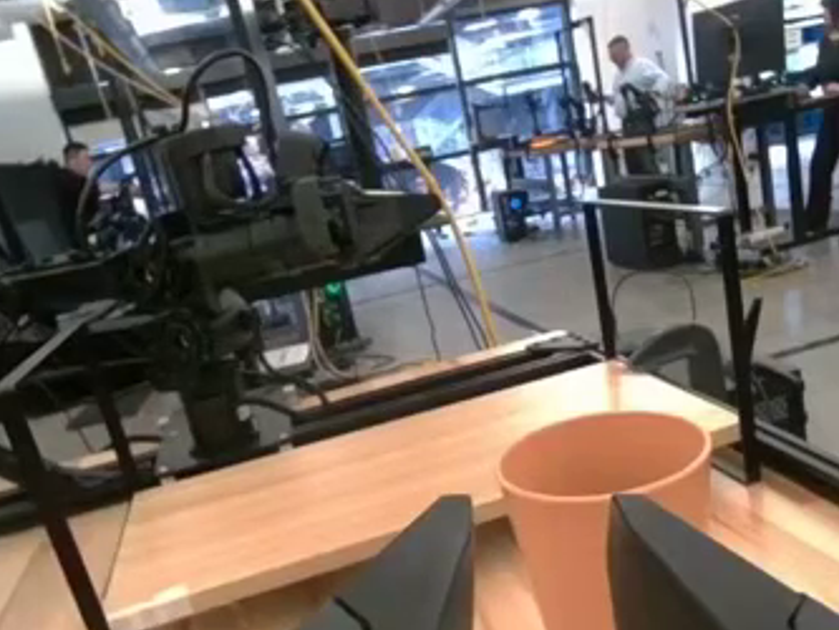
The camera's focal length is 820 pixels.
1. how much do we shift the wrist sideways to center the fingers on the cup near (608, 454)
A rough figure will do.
For the cup near (608, 454): 5 centimetres to the right.
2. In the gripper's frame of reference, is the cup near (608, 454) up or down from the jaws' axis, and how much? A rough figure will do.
For the arm to point straight at the cup near (608, 454), its up/down shift in the tool frame is 10 centimetres down.
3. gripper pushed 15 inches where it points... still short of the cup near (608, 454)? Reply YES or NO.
NO
